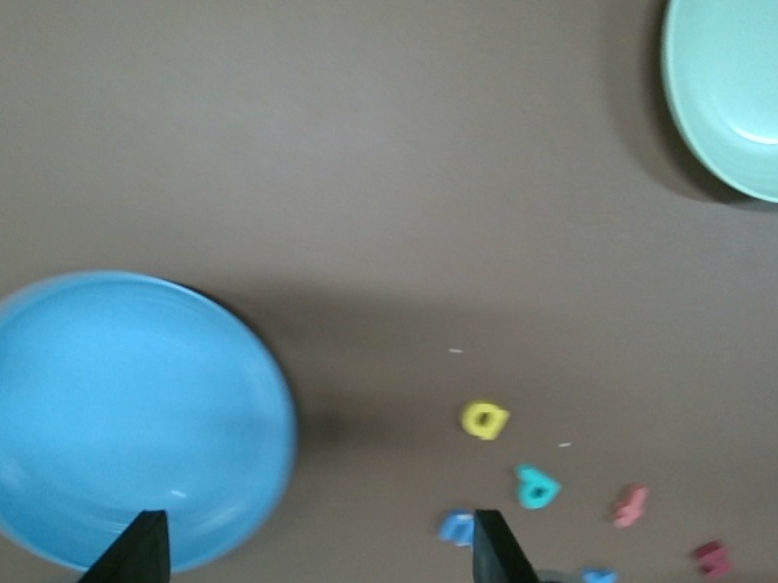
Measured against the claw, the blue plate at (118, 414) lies left.
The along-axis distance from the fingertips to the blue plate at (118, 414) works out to 164 millimetres.
